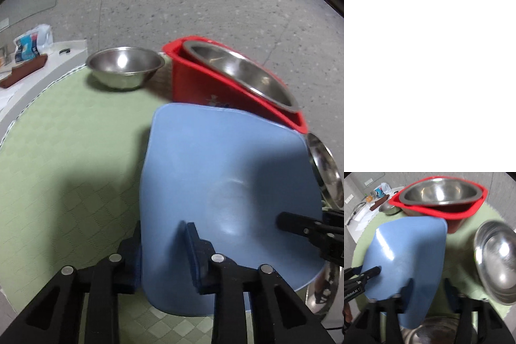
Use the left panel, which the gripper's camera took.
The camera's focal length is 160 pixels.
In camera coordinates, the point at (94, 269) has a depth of 5.8 centimeters.
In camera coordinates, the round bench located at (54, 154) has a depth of 18.0 centimeters.
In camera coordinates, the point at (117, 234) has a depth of 15.9 centimeters.
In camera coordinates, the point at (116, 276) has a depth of 6.0 centimeters.
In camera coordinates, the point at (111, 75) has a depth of 22.9 centimeters.
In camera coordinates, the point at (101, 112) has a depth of 23.3 centimeters.
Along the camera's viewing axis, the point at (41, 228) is 13.6 centimeters out.
